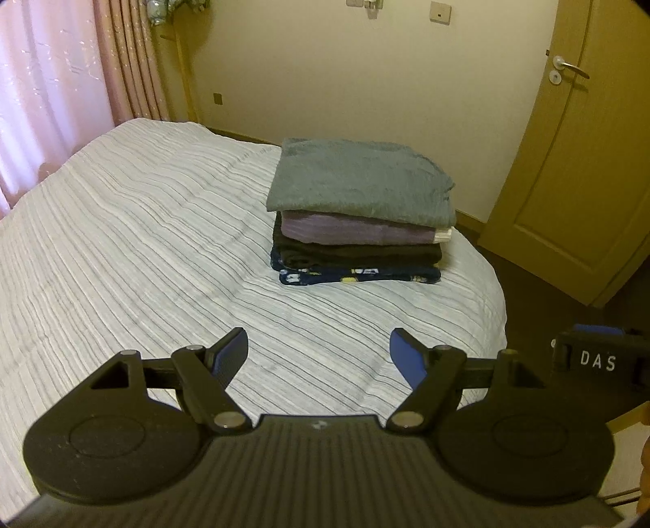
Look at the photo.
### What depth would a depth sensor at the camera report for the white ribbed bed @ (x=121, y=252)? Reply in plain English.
It's about 613 mm away.

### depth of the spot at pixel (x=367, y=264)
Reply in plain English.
Around 532 mm.

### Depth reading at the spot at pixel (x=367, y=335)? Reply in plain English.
It's about 494 mm away.

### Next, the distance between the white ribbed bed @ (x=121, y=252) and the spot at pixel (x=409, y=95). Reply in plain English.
About 1267 mm, straight-line.

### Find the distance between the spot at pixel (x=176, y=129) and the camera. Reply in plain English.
Roughly 988 mm from the viewpoint.

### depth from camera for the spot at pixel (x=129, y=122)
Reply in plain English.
Estimated at 1068 mm.

